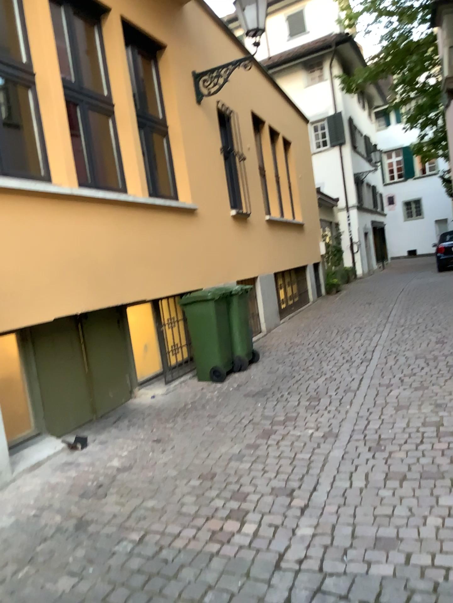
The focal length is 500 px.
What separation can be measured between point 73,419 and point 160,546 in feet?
7.62

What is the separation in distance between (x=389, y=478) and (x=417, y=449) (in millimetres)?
414

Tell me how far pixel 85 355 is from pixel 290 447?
2.22 metres

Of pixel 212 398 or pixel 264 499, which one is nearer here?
pixel 264 499

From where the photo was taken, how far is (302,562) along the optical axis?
2.21 m

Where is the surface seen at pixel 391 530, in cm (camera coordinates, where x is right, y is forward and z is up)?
(78, 234, -110)

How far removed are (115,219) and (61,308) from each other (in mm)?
1193

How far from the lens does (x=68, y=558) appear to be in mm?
2398

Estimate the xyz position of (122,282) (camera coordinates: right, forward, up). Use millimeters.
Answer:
(-1002, 4887, 120)

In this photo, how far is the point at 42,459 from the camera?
3.70 meters

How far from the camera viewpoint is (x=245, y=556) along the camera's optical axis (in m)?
2.30

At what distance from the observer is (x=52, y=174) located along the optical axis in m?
4.37

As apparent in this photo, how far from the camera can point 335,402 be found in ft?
14.1

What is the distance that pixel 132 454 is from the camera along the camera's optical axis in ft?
12.0

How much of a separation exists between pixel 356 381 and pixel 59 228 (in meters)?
3.05

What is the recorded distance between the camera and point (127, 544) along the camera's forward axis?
2482 millimetres

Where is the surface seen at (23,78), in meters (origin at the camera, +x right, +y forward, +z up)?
(-1.69, 4.20, 1.82)

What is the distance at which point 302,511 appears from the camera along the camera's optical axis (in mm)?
2631

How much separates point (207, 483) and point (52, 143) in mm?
3154
